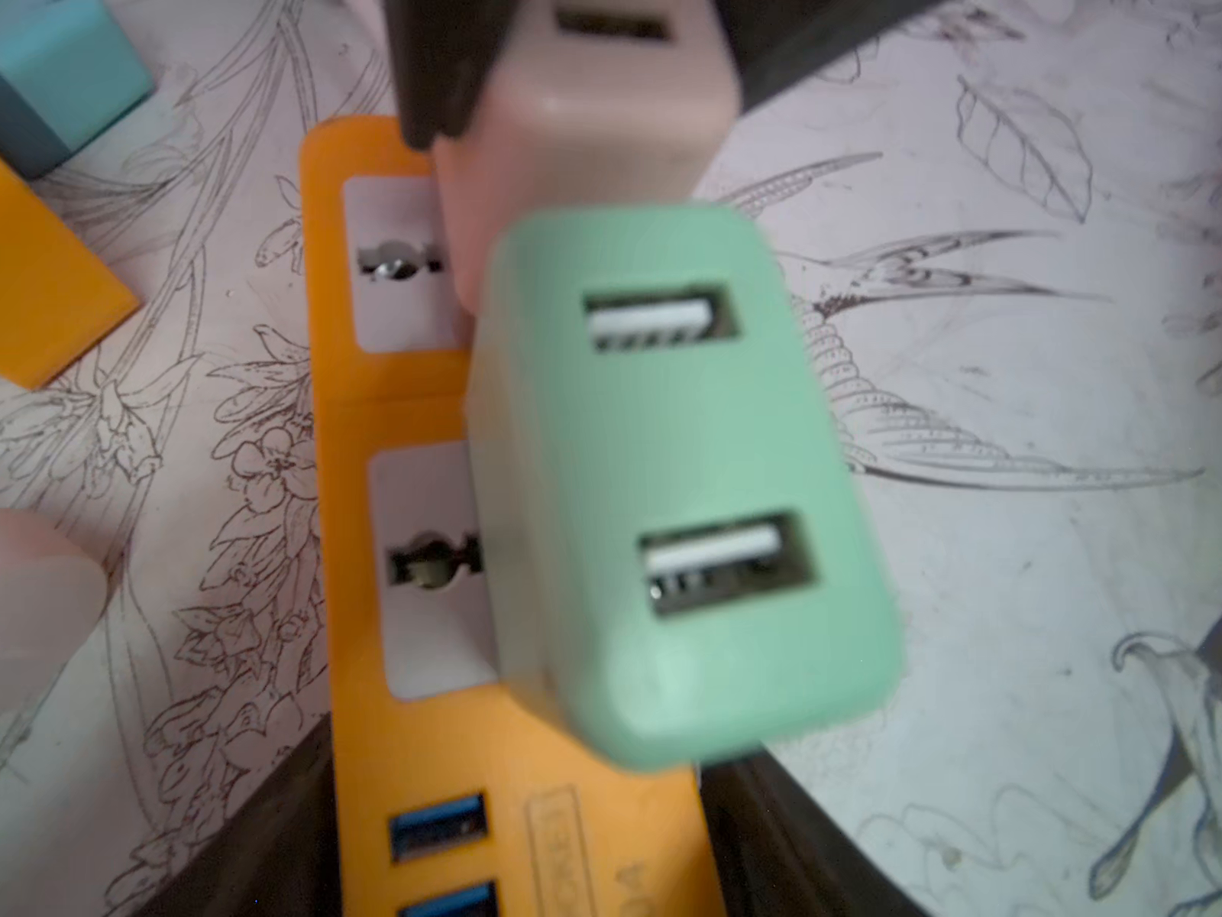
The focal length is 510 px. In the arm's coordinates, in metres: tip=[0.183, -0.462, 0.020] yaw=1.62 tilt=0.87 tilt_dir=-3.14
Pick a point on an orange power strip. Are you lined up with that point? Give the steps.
Orange power strip: pixel (489, 819)
Spot straight below the gripper: (535, 739)
Error right in the image ≈ -0.007 m
Error up in the image ≈ -0.006 m
Image right, in the arm's axes = (cos(yaw), sin(yaw)) = (cos(1.62), sin(1.62)) = (-0.049, 0.999)
Image up, in the arm's axes = (-sin(yaw), cos(yaw)) = (-0.999, -0.049)
Move = error right * image right + error up * image up = -0.007 * (-0.049, 0.999) + (-0.006) * (-0.999, -0.049) = (0.006, -0.007) m
Target = tip + move = (0.183, -0.462) + (0.006, -0.007) = (0.189, -0.469) m
Distance to move = sqrt(0.006^2 + (-0.007)^2) = 0.009 m
Lined up (within 0.02 m)? 0.009 < 0.02, so yes
